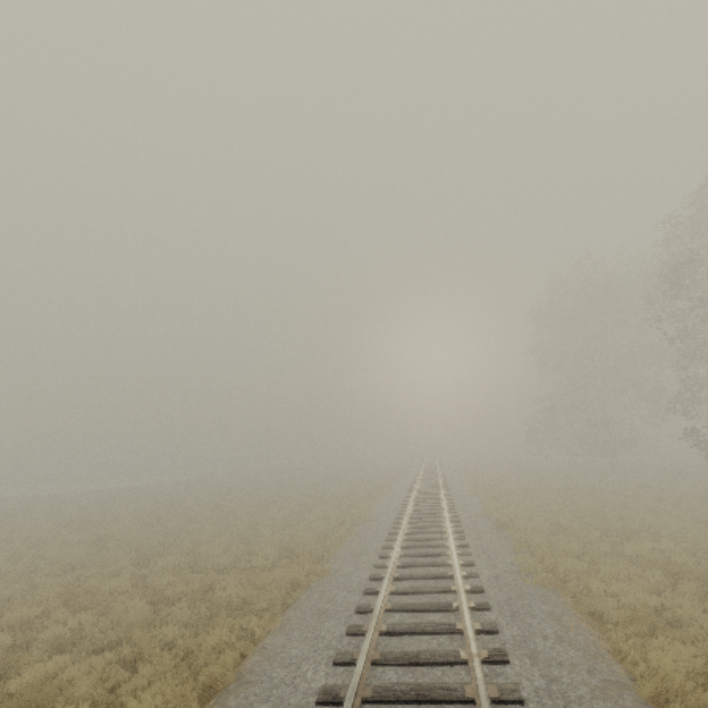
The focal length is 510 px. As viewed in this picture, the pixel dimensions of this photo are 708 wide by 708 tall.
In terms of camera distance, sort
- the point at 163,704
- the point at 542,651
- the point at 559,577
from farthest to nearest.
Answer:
the point at 559,577
the point at 542,651
the point at 163,704

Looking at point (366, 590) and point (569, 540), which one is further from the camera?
point (569, 540)

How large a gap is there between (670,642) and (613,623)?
196 cm

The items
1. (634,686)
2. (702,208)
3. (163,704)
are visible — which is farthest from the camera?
(702,208)

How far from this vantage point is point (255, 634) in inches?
370

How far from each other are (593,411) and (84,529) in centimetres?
3313

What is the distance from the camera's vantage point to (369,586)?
429 inches

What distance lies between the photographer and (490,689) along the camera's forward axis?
237 inches

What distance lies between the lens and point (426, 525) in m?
17.8

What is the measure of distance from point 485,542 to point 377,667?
30.5ft

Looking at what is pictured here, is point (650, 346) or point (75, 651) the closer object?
point (75, 651)

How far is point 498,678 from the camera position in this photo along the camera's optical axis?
21.0 ft

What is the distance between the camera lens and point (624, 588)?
34.2ft

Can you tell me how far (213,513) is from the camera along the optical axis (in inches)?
1015

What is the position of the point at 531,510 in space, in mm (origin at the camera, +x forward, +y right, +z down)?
(21038, 7624, 6773)

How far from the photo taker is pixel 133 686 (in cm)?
771

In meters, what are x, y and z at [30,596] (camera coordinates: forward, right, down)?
(13.12, -8.13, 6.19)

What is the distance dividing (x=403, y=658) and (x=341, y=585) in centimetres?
482

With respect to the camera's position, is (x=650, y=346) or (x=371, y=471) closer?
(x=650, y=346)
